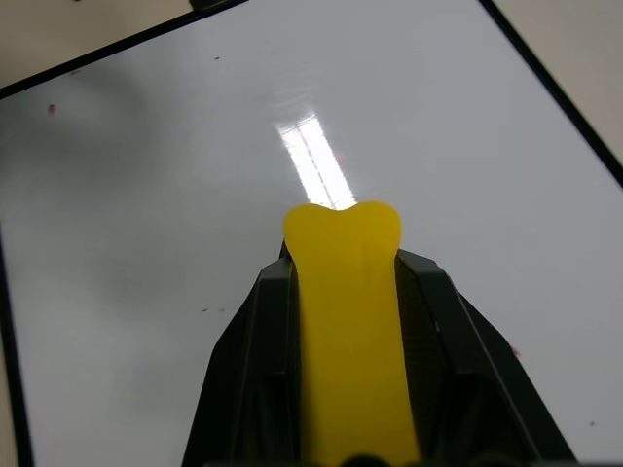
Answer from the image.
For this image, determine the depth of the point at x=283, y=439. 66 mm, roughly.
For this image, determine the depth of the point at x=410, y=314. 81 mm, roughly.
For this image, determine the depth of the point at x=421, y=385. 73 mm, roughly.
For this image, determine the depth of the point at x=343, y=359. 83 mm, roughly.
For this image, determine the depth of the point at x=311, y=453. 76 mm, roughly.
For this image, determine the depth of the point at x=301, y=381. 78 mm, roughly.
